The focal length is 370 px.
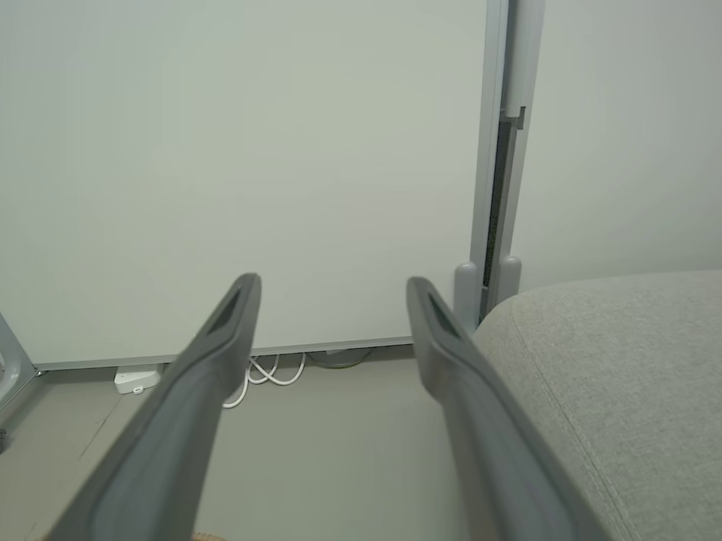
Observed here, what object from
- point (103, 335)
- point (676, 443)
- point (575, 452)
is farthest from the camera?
point (103, 335)

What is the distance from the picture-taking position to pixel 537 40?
521 millimetres

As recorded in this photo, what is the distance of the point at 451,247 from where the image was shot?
67.3cm

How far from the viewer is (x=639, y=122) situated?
0.59m

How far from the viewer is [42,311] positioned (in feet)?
2.24

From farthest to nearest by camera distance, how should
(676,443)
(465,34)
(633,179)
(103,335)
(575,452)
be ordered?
(103,335) → (633,179) → (465,34) → (575,452) → (676,443)

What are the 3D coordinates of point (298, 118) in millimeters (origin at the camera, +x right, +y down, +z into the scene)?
(-95, -230, 546)

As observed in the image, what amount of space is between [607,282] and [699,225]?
44.9 centimetres

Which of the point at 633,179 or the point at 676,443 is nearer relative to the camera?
the point at 676,443

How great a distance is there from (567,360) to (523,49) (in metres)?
0.45

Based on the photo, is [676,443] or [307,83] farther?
[307,83]

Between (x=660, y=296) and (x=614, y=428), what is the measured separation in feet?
0.60

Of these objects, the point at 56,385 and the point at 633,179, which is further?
the point at 56,385

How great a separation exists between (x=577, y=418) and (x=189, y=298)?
0.64 m

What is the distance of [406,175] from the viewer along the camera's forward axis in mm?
602

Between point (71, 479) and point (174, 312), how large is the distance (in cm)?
33.2

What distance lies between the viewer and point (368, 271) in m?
0.69

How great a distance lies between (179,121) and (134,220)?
7.66 inches

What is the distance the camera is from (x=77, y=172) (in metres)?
0.56

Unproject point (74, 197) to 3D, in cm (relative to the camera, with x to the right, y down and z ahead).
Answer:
(-48.2, -12.2, 57.7)

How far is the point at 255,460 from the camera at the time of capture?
0.62m

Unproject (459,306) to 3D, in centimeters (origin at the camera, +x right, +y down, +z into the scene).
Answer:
(19.0, 7.1, 73.3)

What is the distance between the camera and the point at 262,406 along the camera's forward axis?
2.395ft
